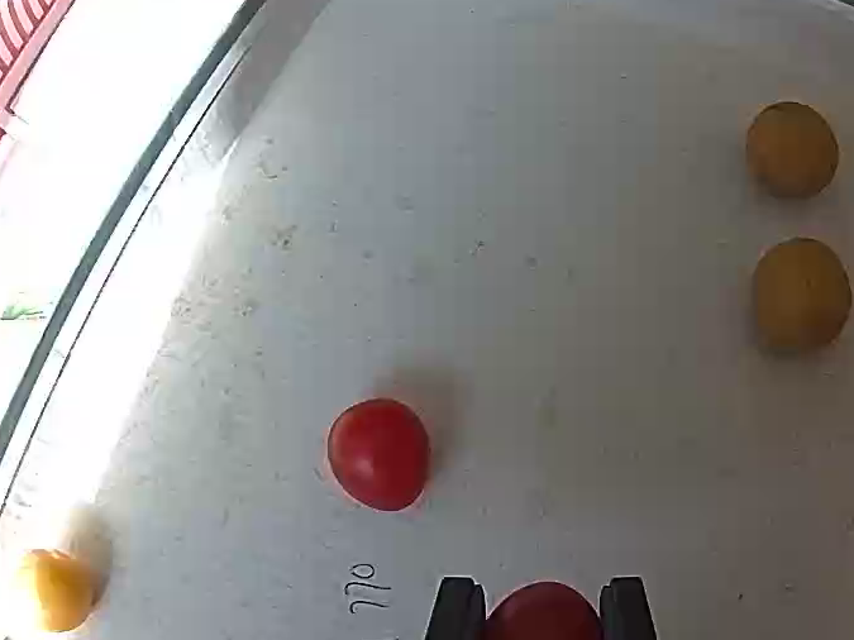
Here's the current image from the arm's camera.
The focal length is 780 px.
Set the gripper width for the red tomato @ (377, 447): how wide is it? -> Maybe 2.2 cm.
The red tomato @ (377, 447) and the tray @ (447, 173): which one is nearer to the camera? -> The red tomato is nearer.
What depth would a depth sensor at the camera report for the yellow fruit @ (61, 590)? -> The depth is 14.8 cm.
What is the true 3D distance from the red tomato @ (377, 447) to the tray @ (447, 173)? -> Straight line: 8.5 cm.
